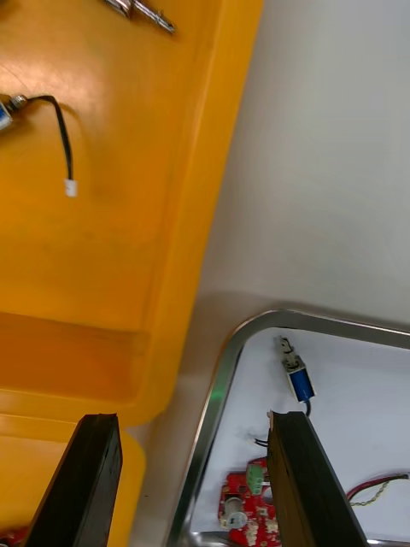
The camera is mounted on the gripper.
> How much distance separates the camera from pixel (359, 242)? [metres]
It's about 0.230 m away.
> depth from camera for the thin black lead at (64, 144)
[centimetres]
About 16.5 cm from the camera.
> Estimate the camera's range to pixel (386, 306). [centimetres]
It's 24.7 cm away.
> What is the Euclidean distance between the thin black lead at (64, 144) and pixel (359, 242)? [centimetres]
Best guess: 19.4 cm.
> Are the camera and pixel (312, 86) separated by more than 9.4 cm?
Yes.
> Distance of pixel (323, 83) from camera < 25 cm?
Yes.
